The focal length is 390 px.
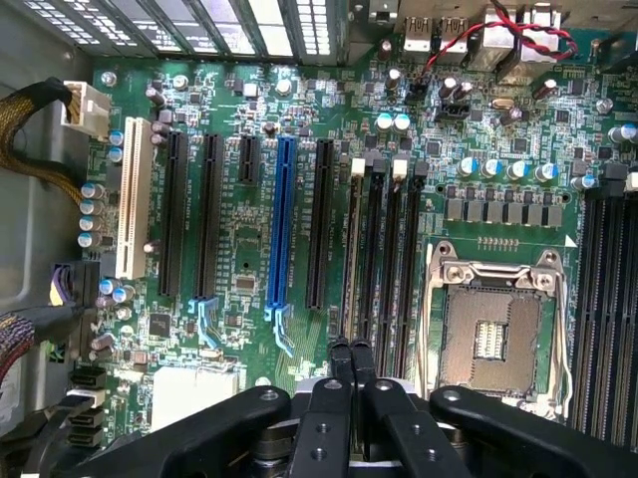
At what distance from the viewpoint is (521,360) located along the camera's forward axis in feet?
0.69

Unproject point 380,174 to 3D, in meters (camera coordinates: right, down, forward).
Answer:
(0.031, -0.035, 0.198)

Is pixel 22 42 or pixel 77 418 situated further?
pixel 77 418

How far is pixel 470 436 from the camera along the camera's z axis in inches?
3.78

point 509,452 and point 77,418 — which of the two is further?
point 77,418

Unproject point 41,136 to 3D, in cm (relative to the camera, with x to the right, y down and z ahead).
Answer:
(-14.4, -5.5, 20.1)

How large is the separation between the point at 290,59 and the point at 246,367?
0.17m

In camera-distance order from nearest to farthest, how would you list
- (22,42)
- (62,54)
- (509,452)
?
(509,452)
(22,42)
(62,54)

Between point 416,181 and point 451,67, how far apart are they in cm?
6.9

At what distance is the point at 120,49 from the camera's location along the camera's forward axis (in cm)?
21.3

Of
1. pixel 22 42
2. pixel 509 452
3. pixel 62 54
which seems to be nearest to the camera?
pixel 509 452

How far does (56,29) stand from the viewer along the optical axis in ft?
0.64

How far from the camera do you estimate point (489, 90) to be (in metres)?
0.21

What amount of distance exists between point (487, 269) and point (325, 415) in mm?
152

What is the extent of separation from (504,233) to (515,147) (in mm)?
46

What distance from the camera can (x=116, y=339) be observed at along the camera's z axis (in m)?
0.22

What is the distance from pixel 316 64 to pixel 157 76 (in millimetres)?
90

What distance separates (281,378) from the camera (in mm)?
219

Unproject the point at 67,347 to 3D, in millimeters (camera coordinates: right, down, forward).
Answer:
(-130, 54, 201)

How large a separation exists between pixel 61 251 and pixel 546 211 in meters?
0.26

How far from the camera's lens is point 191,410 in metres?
0.21

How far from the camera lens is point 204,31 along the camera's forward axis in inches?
7.48

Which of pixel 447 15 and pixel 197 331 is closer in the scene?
pixel 447 15
